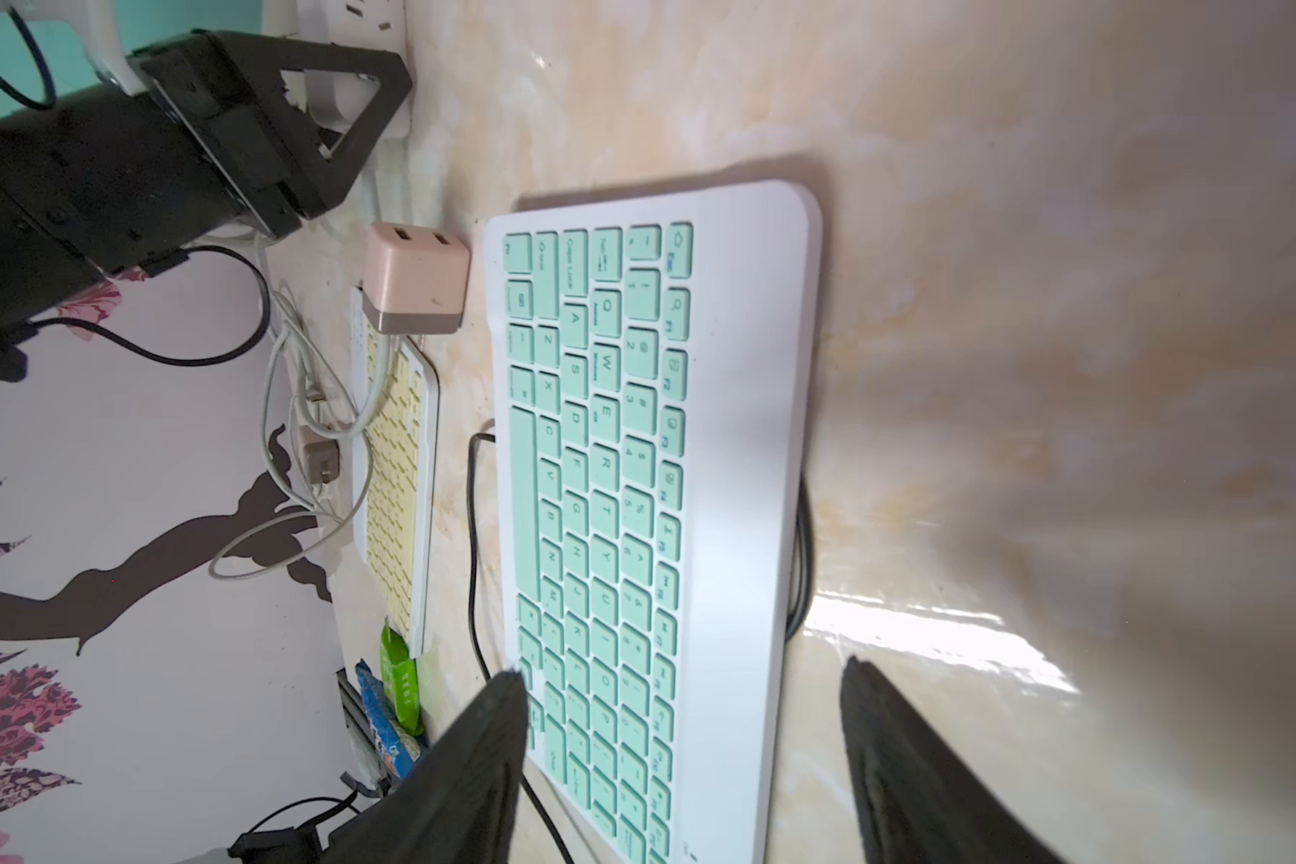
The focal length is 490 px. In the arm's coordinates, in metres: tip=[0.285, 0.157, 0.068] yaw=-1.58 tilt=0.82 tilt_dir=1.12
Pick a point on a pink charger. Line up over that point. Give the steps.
Pink charger: pixel (415, 283)
Spot straight below the gripper: (822, 593)
Error right in the picture ≈ -0.201 m
Error up in the picture ≈ 0.089 m
Picture right, in the arm's axes = (cos(yaw), sin(yaw)) = (cos(-1.58), sin(-1.58)) = (-0.009, -1.000)
Picture up, in the arm's axes = (-sin(yaw), cos(yaw)) = (1.000, -0.009)
Move = error right × picture right + error up × picture up = -0.201 × (-0.009, -1.000) + 0.089 × (1.000, -0.009) = (0.091, 0.200) m
Goal = tip + move = (0.285, 0.157) + (0.091, 0.200) = (0.376, 0.357) m
Length of the move = √(0.091² + 0.200²) = 0.220 m
Lined up to begin with (within 0.02 m)? 0.220 ≥ 0.02, so no
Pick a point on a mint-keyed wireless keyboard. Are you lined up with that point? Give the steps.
Mint-keyed wireless keyboard: pixel (603, 453)
Spot straight below the gripper: (822, 593)
Error right in the picture ≈ -0.085 m
Error up in the picture ≈ 0.025 m
Picture right, in the arm's axes = (cos(yaw), sin(yaw)) = (cos(-1.58), sin(-1.58)) = (-0.009, -1.000)
Picture up, in the arm's axes = (-sin(yaw), cos(yaw)) = (1.000, -0.009)
Move = error right × picture right + error up × picture up = -0.085 × (-0.009, -1.000) + 0.025 × (1.000, -0.009) = (0.026, 0.085) m
Goal = tip + move = (0.285, 0.157) + (0.026, 0.085) = (0.311, 0.242) m
Length of the move = √(0.026² + 0.085²) = 0.089 m
Lined up (within 0.02 m)? 0.089 ≥ 0.02, so no
